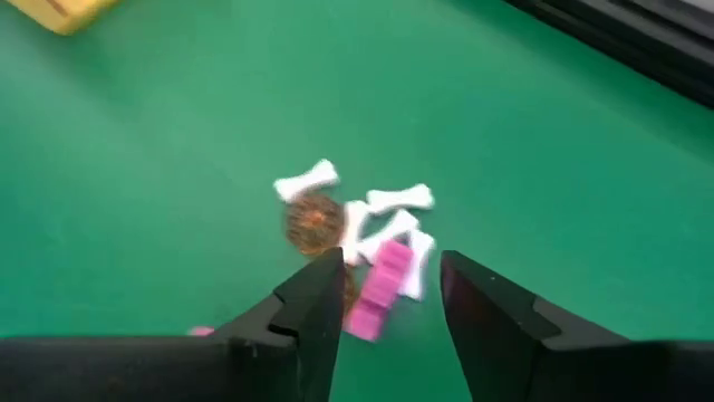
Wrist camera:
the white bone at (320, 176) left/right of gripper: left
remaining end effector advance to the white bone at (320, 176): 5 cm
